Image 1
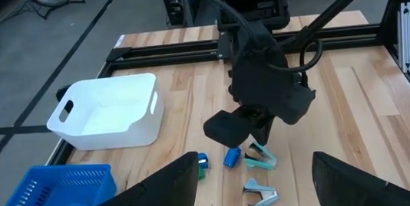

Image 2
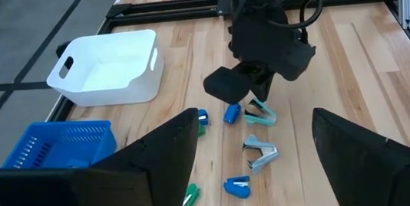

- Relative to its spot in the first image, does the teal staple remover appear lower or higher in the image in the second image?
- higher
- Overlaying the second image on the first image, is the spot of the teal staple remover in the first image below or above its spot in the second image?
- below
